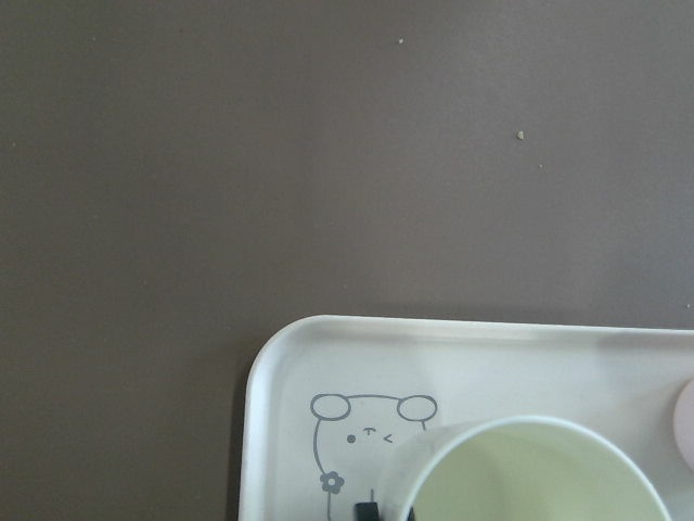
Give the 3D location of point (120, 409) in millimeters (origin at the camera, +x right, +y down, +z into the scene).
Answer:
(-100, 64, 221)

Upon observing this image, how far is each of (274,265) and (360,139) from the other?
0.08m

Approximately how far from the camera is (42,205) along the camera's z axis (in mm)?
228

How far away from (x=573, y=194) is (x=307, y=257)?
0.476ft

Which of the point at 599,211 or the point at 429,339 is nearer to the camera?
the point at 429,339

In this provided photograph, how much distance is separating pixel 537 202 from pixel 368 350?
118 millimetres

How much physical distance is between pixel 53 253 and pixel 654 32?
34.0cm

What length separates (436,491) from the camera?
225 millimetres

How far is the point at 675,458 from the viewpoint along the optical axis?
0.25 m

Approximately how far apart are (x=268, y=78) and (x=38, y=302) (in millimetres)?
149

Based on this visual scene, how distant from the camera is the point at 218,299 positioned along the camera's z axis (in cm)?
23.4

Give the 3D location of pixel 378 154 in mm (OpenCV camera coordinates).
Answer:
(16, -55, 255)

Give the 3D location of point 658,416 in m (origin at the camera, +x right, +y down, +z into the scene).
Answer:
(0.158, 0.078, 0.255)

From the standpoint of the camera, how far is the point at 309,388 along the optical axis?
0.23 metres

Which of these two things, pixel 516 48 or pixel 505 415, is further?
pixel 516 48

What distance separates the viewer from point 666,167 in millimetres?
278

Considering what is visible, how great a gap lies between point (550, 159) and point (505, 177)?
2.8 cm

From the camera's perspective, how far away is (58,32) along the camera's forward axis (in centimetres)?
24.0

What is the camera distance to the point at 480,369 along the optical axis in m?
0.25

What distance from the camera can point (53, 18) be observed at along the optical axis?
0.24m

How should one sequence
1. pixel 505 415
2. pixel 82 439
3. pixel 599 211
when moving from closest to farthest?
1. pixel 82 439
2. pixel 505 415
3. pixel 599 211

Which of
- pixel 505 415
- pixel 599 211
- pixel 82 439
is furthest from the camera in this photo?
pixel 599 211
